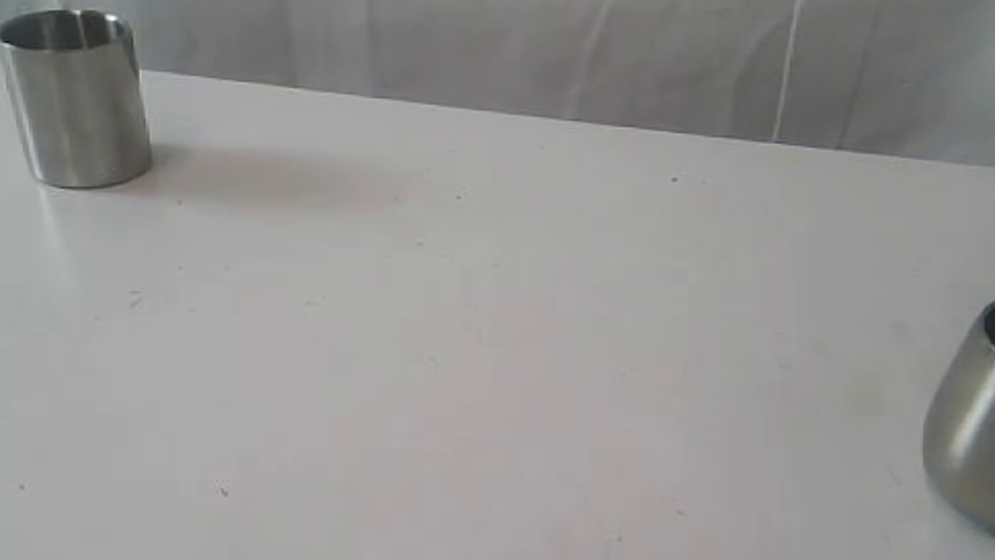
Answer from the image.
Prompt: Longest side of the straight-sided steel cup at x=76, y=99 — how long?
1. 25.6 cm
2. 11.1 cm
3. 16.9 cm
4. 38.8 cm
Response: 2

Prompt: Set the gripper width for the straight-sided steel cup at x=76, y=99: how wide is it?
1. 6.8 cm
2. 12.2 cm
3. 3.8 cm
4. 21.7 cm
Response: 1

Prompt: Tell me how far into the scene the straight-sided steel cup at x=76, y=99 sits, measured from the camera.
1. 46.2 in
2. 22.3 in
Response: 2

